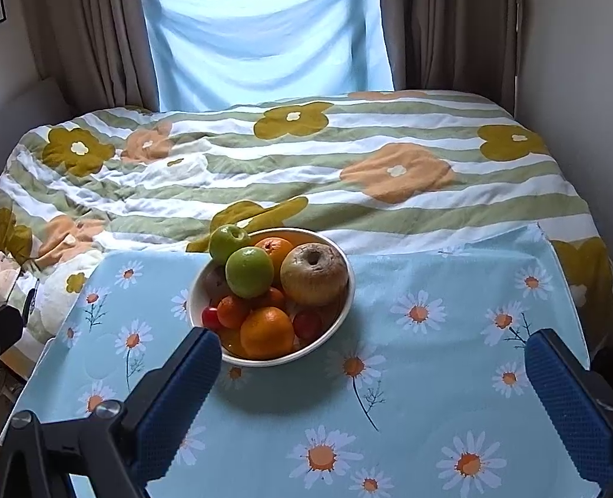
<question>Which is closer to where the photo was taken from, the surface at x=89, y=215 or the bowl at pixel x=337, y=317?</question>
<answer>The bowl at pixel x=337, y=317 is closer to the camera.</answer>
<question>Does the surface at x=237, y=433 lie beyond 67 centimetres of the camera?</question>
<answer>no</answer>
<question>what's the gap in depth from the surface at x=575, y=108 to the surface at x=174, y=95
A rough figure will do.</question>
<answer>77 centimetres behind.</answer>
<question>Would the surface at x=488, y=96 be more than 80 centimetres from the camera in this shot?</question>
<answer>yes</answer>
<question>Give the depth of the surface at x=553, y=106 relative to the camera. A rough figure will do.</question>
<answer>I'd say 95 centimetres.</answer>
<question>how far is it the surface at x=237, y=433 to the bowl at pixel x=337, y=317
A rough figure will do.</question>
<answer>16 centimetres or so.</answer>
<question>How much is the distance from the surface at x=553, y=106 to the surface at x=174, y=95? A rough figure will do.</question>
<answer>roughly 166 centimetres</answer>
